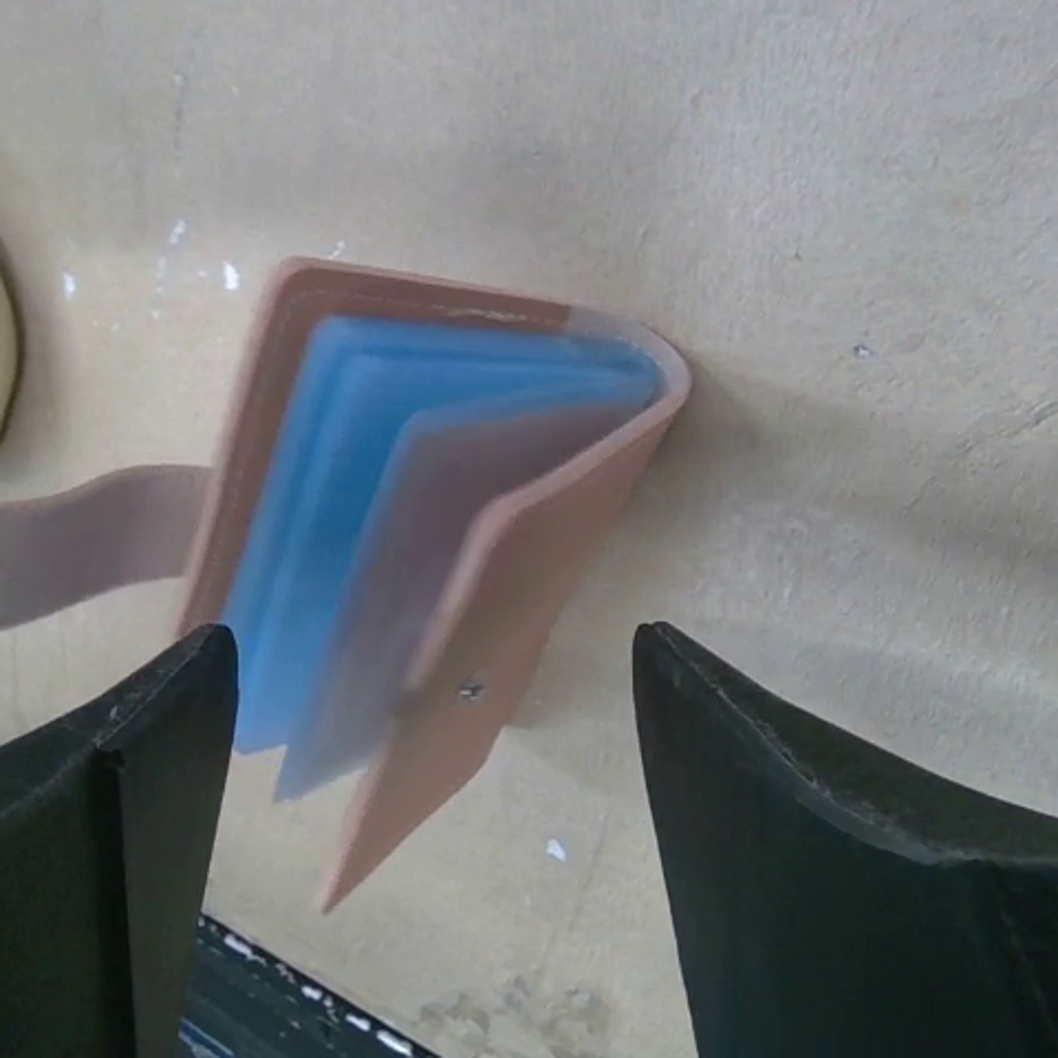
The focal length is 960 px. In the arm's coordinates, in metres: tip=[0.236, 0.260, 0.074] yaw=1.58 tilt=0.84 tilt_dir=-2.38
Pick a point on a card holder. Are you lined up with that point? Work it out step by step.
Card holder: at (455, 413)
Where the gripper would land if it went straight down: (523, 593)
Offset right in the picture ≈ -0.001 m
Offset up in the picture ≈ 0.035 m
Picture right, in the arm's axes = (cos(yaw), sin(yaw)) = (cos(1.58), sin(1.58)) = (-0.009, 1.000)
Picture up, in the arm's axes = (-sin(yaw), cos(yaw)) = (-1.000, -0.009)
Move = offset right · picture right + offset up · picture up = -0.001 · (-0.009, 1.000) + 0.035 · (-1.000, -0.009) = (-0.035, -0.001) m
New position = tip + move = (0.236, 0.260) + (-0.035, -0.001) = (0.201, 0.259) m
Distance to move = √((-0.035)² + (-0.001)²) = 0.035 m
Lined up (within 0.02 m)? 0.035 ≥ 0.02, so no
